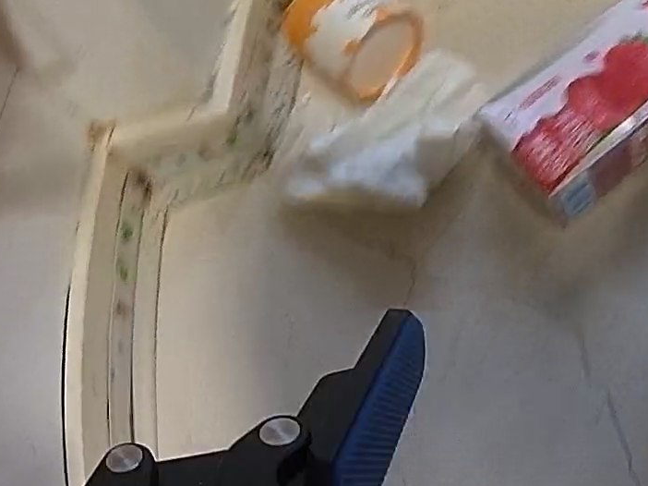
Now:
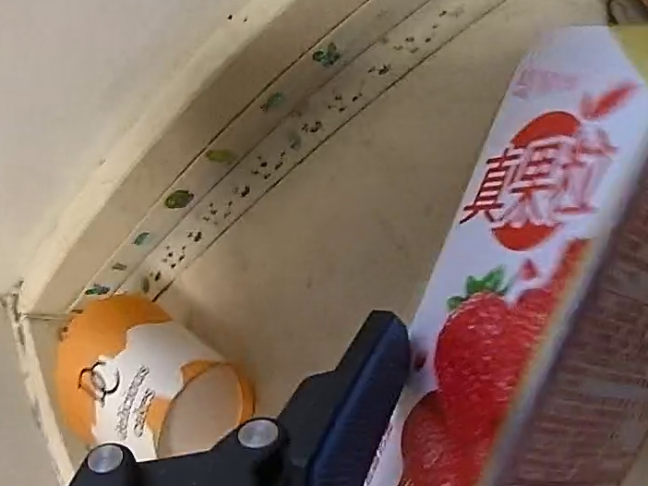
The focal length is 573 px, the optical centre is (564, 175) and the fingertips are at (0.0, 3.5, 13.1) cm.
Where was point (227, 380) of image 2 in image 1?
[404, 32]
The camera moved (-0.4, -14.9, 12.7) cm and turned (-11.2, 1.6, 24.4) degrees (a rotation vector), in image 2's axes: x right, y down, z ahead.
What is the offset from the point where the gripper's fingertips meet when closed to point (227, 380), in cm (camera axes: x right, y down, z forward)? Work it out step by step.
Match in image 1: (404, 32)
Lens distortion: too large to triangulate
Depth by eye ≈ 16.1 cm
Right of the camera ≈ -11.5 cm
Down from the camera ≈ 7.0 cm
Offset = (right, down, depth) - fingertips = (-11.5, 7.0, 16.1) - (0.0, 3.5, 13.1) = (-11.5, 3.5, 3.0) cm
Is that point where the fingertips would close? no
